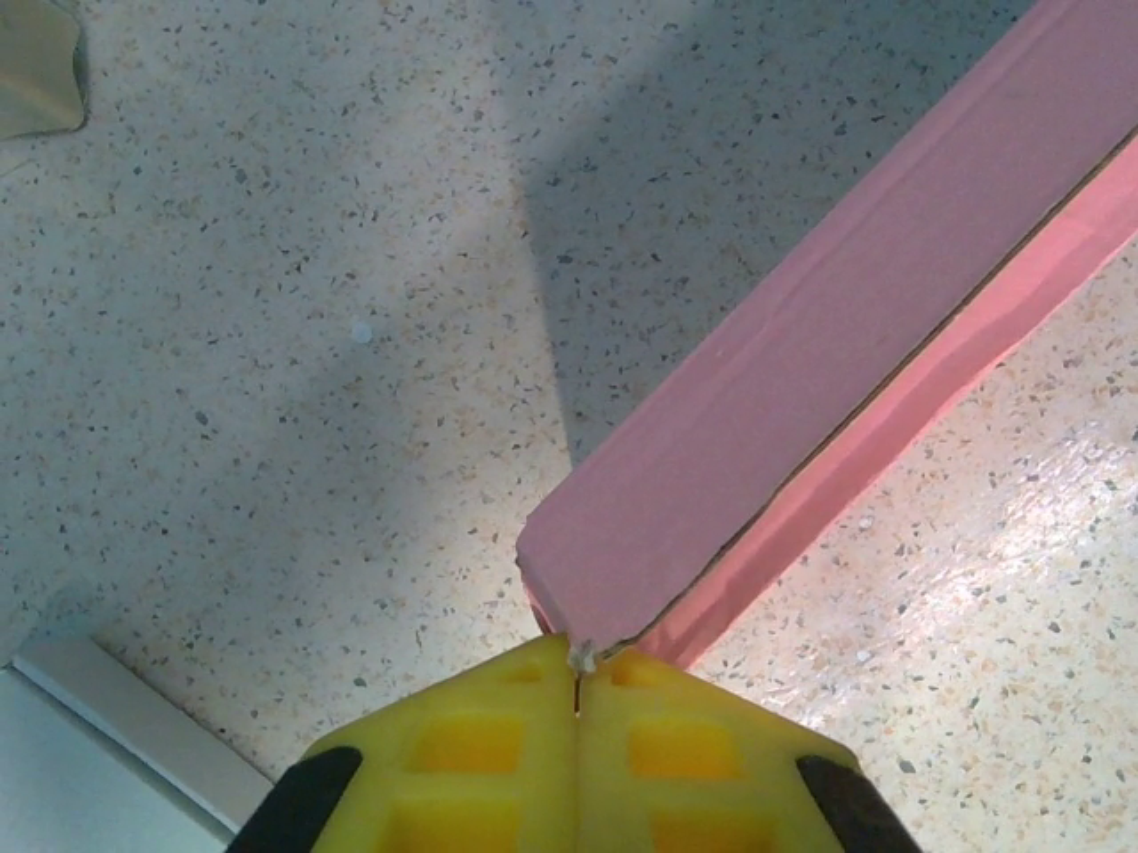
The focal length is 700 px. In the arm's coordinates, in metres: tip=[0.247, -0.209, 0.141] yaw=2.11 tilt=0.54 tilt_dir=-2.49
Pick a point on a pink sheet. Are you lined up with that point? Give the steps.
Pink sheet: pixel (617, 546)
Going straight down, the gripper lands at: (607, 558)
Error right in the image: about 0.006 m
Error up in the image: about 0.018 m
Image right, in the arm's axes = (cos(yaw), sin(yaw)) = (cos(2.11), sin(2.11)) = (-0.513, 0.858)
Image up, in the arm's axes = (-sin(yaw), cos(yaw)) = (-0.858, -0.513)
Move = error right * image right + error up * image up = 0.006 * (-0.513, 0.858) + 0.018 * (-0.858, -0.513) = (-0.019, -0.004) m
Goal = tip + move = (0.247, -0.209) + (-0.019, -0.004) = (0.228, -0.213) m
Length of the move = sqrt((-0.019)^2 + (-0.004)^2) = 0.019 m
Lined up (within 0.02 m)? 0.019 < 0.02, so yes
